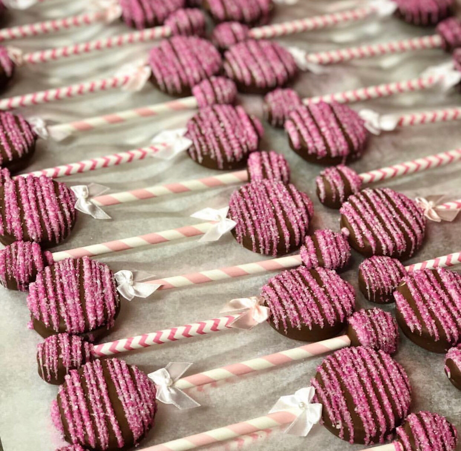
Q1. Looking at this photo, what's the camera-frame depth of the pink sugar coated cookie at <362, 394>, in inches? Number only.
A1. 19.7

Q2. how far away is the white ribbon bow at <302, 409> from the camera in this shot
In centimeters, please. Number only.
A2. 50.0

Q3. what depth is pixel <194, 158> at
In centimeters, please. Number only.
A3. 60.7

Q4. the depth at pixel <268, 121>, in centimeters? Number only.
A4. 64.2

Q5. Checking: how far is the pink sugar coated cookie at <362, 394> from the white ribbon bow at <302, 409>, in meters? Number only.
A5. 0.032

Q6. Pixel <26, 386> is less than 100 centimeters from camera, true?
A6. Yes

